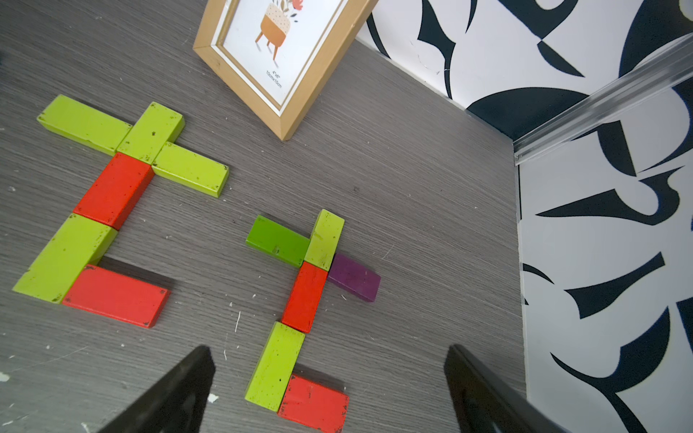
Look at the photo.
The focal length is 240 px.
Question: In the wrist cam, what up/down offset separates the end effector's pointing axis from the lime green rectangular block at column 268, row 384? (Unit: centimetres) Reply in plain English.
Answer: Roughly 12.1 cm down.

Question: Does the direction the gripper faces take it within 5 cm of the purple block at column 350, row 274?
Answer: No.

Question: How much more forward travel do the fingers need to be level with the lime green rectangular block at column 268, row 384? (Unit: centimetres) Reply in plain English.
Answer: About 6.3 cm.

Question: The lime green rectangular block at column 268, row 384, left of the hand or right of it? Reply in plain English.
Answer: The answer is left.

